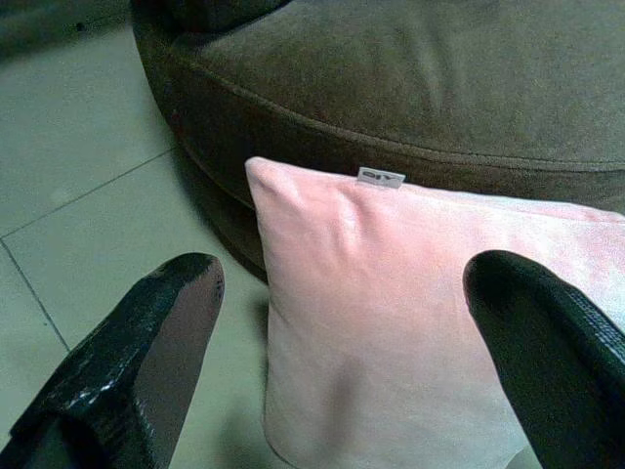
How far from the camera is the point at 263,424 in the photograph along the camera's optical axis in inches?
18.62

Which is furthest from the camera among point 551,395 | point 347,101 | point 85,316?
point 85,316

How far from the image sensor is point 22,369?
507mm

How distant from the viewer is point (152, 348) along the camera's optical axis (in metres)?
0.064

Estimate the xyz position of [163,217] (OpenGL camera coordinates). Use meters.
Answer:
(-0.251, 0.026, -0.656)

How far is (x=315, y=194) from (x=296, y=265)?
48 mm

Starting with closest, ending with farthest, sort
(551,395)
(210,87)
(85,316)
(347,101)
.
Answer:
(551,395) < (347,101) < (210,87) < (85,316)

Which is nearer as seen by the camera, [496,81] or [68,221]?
[496,81]

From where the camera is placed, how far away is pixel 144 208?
2.179 feet

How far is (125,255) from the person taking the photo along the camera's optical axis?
0.610 metres

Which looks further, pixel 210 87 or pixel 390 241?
pixel 210 87

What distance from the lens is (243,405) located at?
0.492 m

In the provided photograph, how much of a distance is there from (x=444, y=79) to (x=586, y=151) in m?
0.108

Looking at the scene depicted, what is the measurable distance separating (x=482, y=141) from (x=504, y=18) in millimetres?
103

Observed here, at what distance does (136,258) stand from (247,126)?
0.376 metres

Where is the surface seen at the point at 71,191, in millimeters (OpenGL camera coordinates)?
(-420, 73, -681)

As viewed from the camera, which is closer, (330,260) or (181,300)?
(181,300)

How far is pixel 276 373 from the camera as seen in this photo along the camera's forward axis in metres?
0.334

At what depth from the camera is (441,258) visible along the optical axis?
0.789 feet

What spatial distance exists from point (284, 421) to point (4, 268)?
19.98 inches

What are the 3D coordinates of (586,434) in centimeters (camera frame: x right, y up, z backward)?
(4.2, -3.2, -6.2)

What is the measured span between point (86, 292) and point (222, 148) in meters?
0.356

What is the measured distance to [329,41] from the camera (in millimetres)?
298
